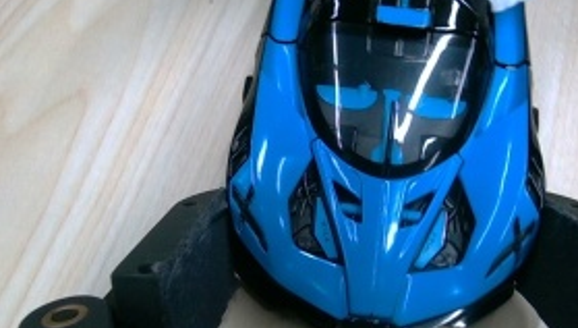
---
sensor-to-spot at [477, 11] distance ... 8.8 cm
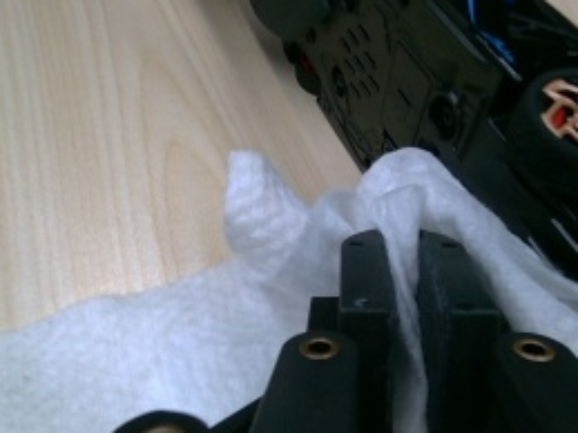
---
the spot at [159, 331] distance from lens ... 9.9 cm
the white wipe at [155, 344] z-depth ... 9.7 cm
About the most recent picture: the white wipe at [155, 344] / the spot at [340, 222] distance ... 4.4 cm
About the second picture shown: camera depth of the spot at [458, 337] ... 6.8 cm
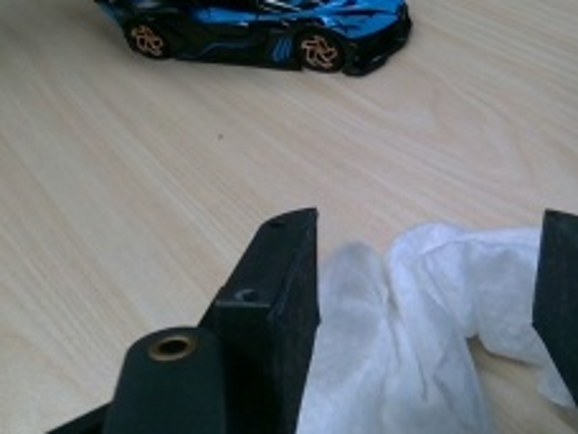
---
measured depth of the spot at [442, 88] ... 23.0 cm
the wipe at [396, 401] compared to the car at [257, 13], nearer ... The wipe
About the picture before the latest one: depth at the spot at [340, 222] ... 10.1 cm
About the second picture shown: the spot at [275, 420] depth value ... 5.4 cm
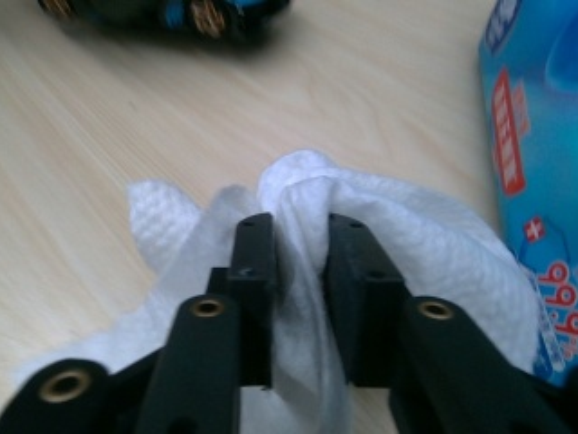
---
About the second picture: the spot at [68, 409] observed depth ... 9.1 cm
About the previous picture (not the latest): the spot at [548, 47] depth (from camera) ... 23.3 cm
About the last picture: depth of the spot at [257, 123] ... 18.6 cm
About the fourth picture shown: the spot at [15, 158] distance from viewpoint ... 17.4 cm
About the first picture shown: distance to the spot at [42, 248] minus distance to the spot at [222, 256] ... 3.5 cm
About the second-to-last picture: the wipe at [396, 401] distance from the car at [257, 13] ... 18.4 cm
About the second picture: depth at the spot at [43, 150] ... 15.2 cm
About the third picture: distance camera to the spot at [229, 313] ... 7.2 cm
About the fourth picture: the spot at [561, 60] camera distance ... 12.7 cm
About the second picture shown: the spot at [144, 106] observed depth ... 16.2 cm
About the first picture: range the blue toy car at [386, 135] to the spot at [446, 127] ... 1.2 cm
